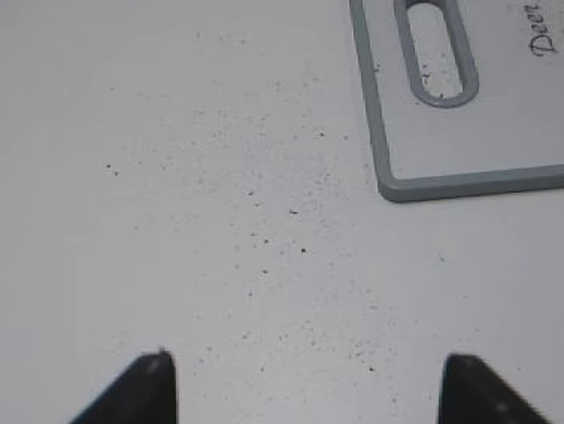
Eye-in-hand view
Out of the spot at (200, 265) and the spot at (476, 384), which one is the farther away?
The spot at (200, 265), I'd say.
The spot at (503, 214): less than 0.17 m from camera? Answer yes or no.
no
How do the spot at (327, 33) and the spot at (478, 139) compare, which is closer to the camera?
The spot at (478, 139) is in front.
